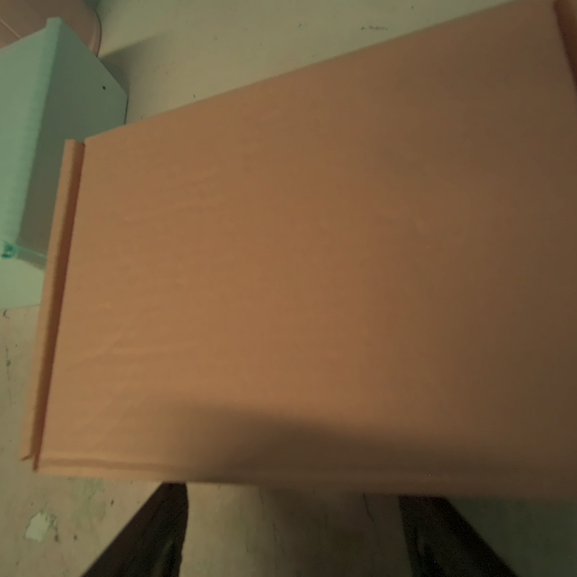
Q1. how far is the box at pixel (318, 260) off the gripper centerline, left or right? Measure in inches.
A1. 0.3 inches to the right

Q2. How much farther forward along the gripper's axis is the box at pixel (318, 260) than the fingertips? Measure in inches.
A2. 0.7 inches

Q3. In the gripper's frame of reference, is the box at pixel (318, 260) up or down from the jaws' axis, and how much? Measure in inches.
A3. 2.3 inches up

